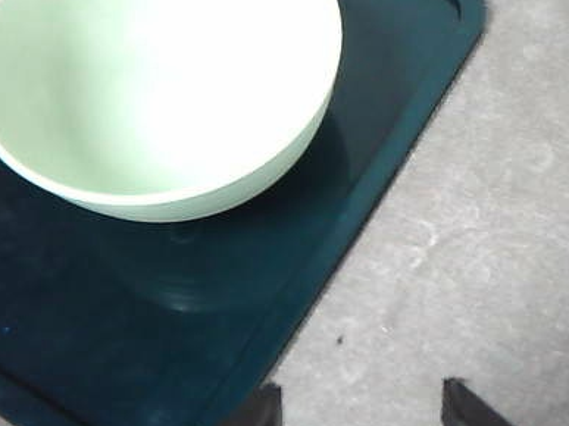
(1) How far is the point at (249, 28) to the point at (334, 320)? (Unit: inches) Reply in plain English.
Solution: The segment joining the point at (249, 28) and the point at (334, 320) has a length of 5 inches.
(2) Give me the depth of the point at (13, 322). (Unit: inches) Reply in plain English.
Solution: In camera coordinates, the point at (13, 322) has a depth of 11 inches.
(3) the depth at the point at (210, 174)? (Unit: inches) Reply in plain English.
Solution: From the lens, the point at (210, 174) is about 11 inches away.
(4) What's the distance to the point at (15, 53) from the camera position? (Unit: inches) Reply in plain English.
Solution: The point at (15, 53) lies at roughly 11 inches from the camera.
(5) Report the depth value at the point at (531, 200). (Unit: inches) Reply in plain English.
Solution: The depth of the point at (531, 200) is 11 inches.
